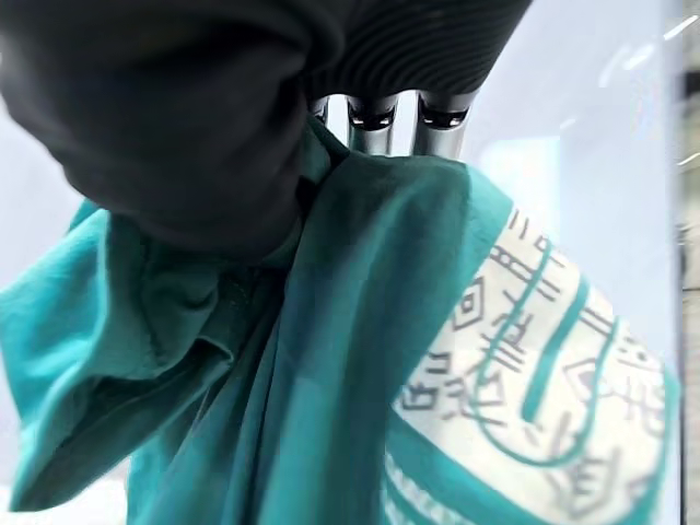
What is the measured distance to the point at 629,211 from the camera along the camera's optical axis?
1.185 ft

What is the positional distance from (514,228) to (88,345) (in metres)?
0.09

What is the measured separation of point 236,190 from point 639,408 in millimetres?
92

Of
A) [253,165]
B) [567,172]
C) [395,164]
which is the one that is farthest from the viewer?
[567,172]

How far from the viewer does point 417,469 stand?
0.207ft

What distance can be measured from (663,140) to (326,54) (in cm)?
46.9

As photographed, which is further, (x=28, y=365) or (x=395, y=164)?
(x=395, y=164)

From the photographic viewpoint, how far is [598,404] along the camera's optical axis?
70 millimetres

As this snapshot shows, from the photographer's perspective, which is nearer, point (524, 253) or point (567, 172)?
point (524, 253)

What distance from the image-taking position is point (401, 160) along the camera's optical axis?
0.09 m

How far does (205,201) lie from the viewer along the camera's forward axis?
0.06 meters

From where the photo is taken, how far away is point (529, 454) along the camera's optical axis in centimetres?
6.5

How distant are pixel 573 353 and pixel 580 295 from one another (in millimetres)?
14

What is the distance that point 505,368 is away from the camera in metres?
0.07

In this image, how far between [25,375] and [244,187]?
52mm

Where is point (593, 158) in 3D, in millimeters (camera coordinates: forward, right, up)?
(369, 282, 128)

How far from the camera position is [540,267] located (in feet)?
0.26

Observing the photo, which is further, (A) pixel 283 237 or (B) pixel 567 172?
(B) pixel 567 172

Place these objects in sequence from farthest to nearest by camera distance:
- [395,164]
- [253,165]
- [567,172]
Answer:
[567,172]
[395,164]
[253,165]

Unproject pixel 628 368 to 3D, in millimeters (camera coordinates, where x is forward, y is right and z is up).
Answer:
(74, 64, -20)

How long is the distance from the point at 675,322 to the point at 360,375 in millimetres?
443

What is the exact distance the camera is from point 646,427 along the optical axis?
6.9 cm

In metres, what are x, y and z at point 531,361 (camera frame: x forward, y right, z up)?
(0.073, 0.042, -0.018)
